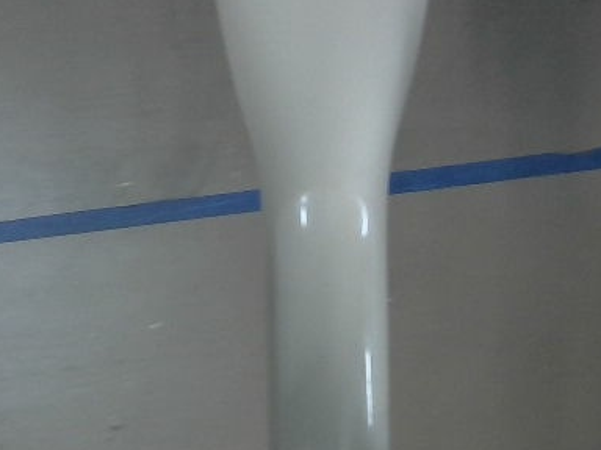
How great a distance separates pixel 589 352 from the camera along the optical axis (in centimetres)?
35.7

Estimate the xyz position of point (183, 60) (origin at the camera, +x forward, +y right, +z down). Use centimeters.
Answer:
(28.9, -4.6, -6.5)

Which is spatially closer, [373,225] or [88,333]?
[373,225]

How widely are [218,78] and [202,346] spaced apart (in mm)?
125

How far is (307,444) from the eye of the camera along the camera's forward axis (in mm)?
124

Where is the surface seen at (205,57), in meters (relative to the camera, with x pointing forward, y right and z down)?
(0.289, -0.037, -0.066)

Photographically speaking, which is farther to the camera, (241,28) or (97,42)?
(97,42)

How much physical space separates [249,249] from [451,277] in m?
0.094

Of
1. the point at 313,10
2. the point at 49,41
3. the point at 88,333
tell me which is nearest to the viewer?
the point at 313,10

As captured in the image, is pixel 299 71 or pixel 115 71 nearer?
pixel 299 71

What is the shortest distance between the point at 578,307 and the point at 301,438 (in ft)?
0.848

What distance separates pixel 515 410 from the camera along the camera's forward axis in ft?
1.203

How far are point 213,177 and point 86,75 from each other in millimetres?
65

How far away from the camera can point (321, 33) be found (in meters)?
0.120

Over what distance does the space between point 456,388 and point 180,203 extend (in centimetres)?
16.4

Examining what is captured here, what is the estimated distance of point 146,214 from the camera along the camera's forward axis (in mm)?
311

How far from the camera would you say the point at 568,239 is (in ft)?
1.093

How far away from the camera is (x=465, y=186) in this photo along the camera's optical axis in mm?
319

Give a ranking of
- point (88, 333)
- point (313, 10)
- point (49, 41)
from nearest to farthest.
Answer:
point (313, 10) < point (49, 41) < point (88, 333)

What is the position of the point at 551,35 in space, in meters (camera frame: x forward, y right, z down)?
(0.298, 0.100, -0.076)

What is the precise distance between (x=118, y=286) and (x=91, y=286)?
12 millimetres

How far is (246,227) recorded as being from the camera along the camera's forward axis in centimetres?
31.8

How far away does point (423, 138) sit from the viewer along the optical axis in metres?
0.309
